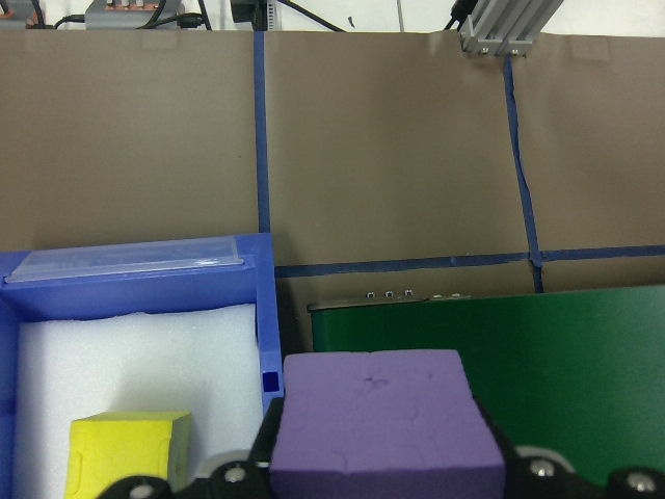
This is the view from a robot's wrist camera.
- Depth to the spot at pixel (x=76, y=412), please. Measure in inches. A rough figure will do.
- 14 in
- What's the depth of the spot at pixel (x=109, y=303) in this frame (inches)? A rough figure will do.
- 14 in
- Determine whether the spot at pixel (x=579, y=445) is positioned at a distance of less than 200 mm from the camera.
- No
